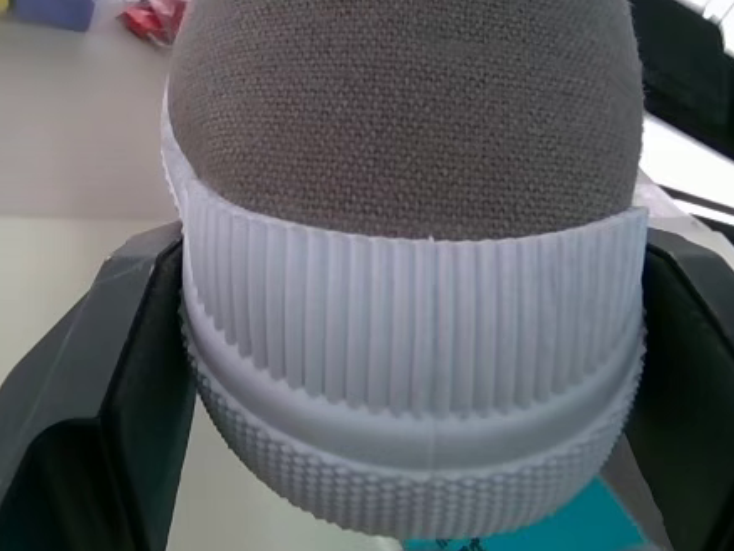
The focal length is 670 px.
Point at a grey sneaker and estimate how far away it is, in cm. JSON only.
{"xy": [403, 121], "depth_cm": 6.5}
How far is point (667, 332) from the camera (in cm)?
7.6
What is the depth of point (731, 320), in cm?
6.9
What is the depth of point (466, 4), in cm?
6.6
